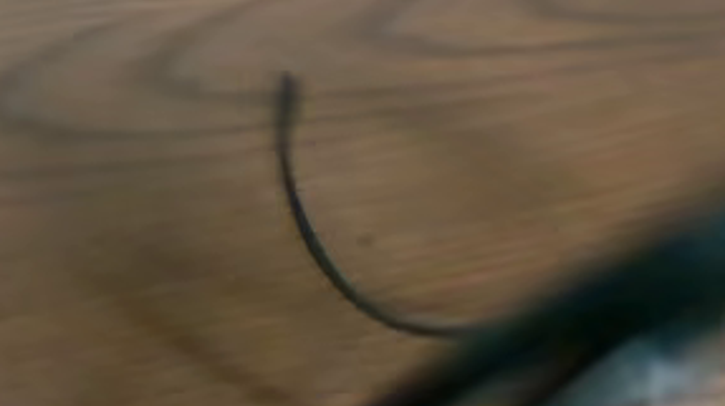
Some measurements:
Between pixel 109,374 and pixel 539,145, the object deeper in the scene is pixel 539,145.
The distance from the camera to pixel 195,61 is 398 mm.
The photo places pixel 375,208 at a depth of 372 mm.
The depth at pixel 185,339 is 331 mm.
